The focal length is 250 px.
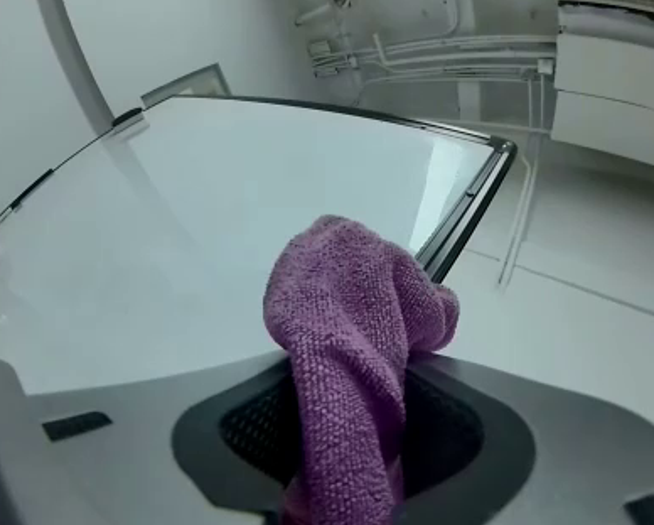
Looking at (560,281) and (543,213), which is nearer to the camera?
(560,281)

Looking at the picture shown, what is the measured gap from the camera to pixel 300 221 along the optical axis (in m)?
0.20

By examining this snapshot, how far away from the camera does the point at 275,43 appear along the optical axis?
1540mm

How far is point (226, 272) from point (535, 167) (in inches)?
54.30

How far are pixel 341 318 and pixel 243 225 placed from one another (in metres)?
0.16

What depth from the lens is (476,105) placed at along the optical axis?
4.214 feet

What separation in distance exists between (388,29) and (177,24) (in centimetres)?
145.4

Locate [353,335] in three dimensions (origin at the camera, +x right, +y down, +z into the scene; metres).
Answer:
(0.007, 0.021, 0.074)

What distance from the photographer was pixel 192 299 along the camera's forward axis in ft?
0.57

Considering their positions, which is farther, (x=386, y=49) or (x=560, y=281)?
(x=386, y=49)

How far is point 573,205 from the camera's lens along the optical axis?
83.0 centimetres

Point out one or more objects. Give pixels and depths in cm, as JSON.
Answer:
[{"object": "cloth", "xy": [353, 384], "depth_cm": 7.0}]

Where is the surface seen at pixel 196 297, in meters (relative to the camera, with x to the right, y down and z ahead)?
(-0.091, 0.026, 0.173)

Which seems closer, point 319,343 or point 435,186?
point 319,343

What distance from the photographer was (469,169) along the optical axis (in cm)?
18.9

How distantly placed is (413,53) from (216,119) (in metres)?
1.57

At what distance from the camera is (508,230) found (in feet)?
2.94

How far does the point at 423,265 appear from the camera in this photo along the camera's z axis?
0.14 metres
